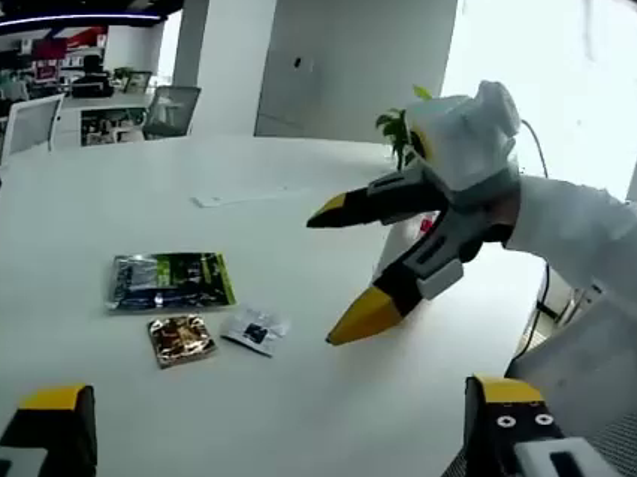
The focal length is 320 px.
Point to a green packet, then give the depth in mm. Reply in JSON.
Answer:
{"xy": [172, 281], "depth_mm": 366}

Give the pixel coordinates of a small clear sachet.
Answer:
(254, 328)

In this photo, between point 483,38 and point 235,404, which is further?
point 483,38

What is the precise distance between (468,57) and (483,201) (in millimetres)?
2799

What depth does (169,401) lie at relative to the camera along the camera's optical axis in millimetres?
228

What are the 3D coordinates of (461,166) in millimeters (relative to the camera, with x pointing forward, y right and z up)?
(184, 92, 45)

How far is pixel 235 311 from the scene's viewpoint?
0.353 metres

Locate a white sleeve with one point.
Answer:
(613,239)

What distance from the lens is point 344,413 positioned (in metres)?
0.265

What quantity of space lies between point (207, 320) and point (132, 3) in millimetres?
6763

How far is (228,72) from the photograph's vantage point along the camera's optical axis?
2640 mm

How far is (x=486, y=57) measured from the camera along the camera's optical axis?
2.081 metres

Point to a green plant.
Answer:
(399, 129)

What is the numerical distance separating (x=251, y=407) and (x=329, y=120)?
3316mm

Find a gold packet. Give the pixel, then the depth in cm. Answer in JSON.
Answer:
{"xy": [183, 340], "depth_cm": 29.2}

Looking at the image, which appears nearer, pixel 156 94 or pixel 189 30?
pixel 156 94

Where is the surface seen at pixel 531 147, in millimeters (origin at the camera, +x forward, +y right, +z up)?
(2020, 1722, 711)

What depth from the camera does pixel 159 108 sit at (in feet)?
6.552

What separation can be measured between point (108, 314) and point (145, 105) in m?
2.325

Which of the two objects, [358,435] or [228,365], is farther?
[228,365]

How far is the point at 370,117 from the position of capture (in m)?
2.913

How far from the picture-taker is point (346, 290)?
442 mm
